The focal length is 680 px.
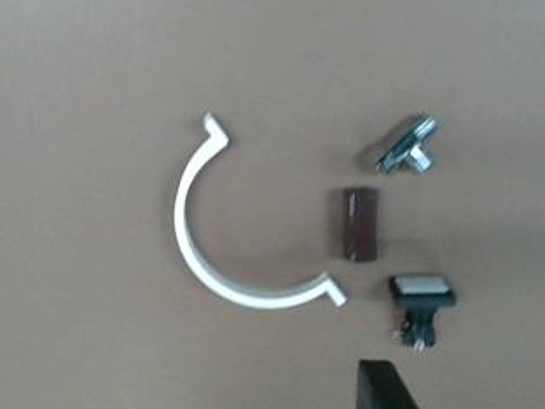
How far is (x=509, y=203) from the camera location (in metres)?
0.616

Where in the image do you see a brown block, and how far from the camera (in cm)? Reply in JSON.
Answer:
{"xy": [360, 221], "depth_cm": 58.8}

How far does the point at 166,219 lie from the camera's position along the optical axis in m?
0.596

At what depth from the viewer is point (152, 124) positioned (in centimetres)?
57.5

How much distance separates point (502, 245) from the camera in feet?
2.047

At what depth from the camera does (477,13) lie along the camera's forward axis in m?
0.574

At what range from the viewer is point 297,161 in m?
0.592

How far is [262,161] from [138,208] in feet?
0.382

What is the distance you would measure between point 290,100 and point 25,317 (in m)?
0.309

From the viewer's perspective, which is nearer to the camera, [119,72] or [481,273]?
[119,72]

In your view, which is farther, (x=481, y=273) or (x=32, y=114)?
(x=481, y=273)

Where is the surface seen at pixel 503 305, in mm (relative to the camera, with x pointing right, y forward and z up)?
(204, 637, -88)

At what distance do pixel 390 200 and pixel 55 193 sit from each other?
0.294 m

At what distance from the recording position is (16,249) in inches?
23.33

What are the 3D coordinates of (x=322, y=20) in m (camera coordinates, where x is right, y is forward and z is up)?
(0.041, 0.565, 0.155)

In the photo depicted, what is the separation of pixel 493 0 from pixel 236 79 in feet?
0.735

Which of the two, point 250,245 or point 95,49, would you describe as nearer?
point 95,49

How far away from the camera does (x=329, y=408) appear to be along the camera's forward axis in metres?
0.648
